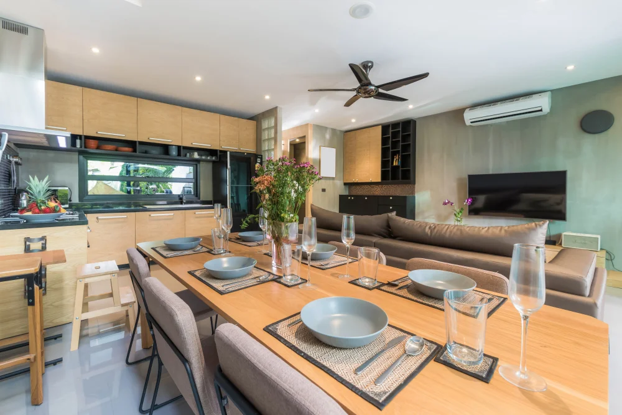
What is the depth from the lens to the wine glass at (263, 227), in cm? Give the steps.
Edge pixels: (262, 207), (263, 253)
True size across the line of sight ≈ 26.9 cm
Size in pixels = √((263 - 262)² + (253 - 207)²) = 46 px
Focal length ≈ 270 px
Depth = focal length × true size / size in pixels = 270 × 26.9 / 46 = 157.9 cm
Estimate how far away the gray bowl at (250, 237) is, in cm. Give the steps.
Edge pixels: (238, 237), (263, 236)
True size across the line of sight ≈ 18.6 cm
Size in pixels = √((263 - 238)² + (237 - 236)²) = 25 px
Depth = focal length × true size / size in pixels = 270 × 18.6 / 25 = 200.9 cm
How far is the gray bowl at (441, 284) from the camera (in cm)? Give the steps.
Edge pixels: (408, 276), (476, 284)
True size across the line of sight ≈ 26.3 cm
Size in pixels = √((476 - 408)² + (284 - 276)²) = 68 px
Depth = focal length × true size / size in pixels = 270 × 26.3 / 68 = 104.4 cm
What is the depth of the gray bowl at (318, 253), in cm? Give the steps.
Edge pixels: (302, 251), (336, 251)
True size across the line of sight ≈ 19.2 cm
Size in pixels = 336 - 302 = 34 px
Depth = focal length × true size / size in pixels = 270 × 19.2 / 34 = 152.5 cm
